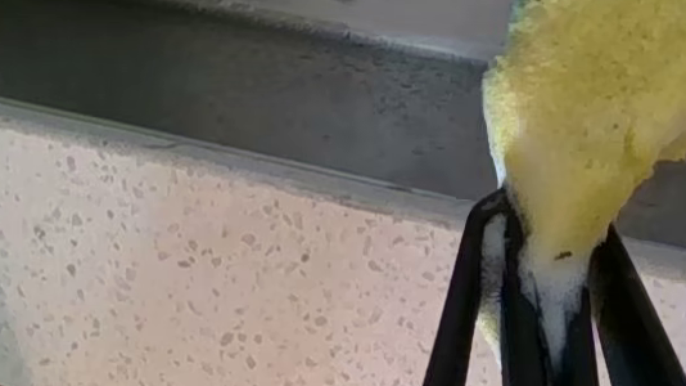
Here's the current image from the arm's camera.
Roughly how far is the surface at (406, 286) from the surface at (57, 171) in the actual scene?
121 millimeters
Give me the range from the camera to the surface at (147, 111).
301 millimeters
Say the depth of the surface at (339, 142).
292 millimeters
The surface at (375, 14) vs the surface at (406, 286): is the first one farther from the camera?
yep
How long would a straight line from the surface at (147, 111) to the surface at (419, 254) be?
116 millimeters
